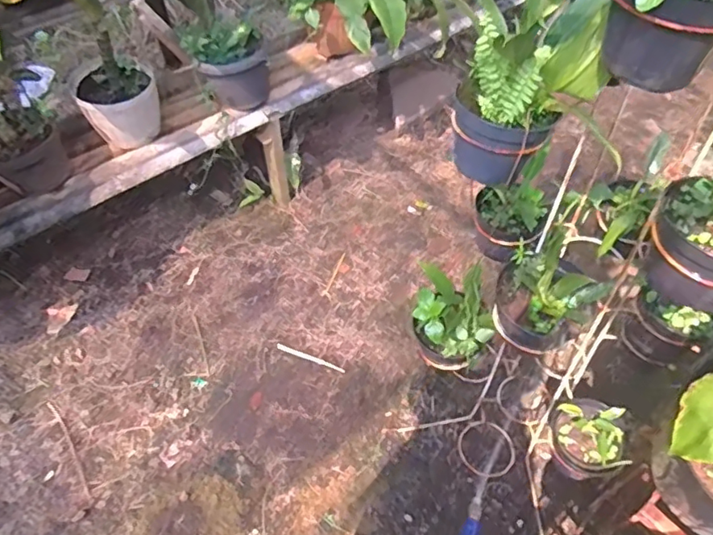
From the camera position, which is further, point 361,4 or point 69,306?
point 69,306

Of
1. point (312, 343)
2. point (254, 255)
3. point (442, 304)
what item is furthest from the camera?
point (254, 255)

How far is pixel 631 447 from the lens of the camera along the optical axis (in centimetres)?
155.0

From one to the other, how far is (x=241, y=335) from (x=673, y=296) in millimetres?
1344

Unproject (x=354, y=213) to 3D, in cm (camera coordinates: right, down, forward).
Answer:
(-0.4, -20.5, 210.3)

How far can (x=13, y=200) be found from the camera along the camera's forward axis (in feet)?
5.132

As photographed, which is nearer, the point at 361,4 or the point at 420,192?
the point at 361,4

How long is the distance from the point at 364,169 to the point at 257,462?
1222 mm

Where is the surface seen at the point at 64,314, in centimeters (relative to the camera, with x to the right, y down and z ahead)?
(-92.2, 15.0, 183.2)

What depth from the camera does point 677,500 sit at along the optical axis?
0.763 metres

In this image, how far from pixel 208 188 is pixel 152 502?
3.732ft

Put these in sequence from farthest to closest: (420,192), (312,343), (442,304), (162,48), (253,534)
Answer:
(162,48) > (420,192) > (312,343) > (253,534) > (442,304)

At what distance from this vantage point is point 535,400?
64.15 inches

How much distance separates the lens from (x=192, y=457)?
154.2cm

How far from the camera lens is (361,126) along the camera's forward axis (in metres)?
2.375

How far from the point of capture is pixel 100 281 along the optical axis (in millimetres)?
1913

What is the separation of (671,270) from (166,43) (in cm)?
232.6

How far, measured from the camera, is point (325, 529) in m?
1.396

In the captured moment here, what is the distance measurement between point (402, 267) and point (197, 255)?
28.02 inches

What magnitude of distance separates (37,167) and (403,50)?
1.255 meters

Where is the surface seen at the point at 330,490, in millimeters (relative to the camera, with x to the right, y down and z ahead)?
(-65, 579, 1453)

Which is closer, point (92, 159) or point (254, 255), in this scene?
point (92, 159)

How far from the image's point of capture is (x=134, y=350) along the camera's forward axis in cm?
175.1
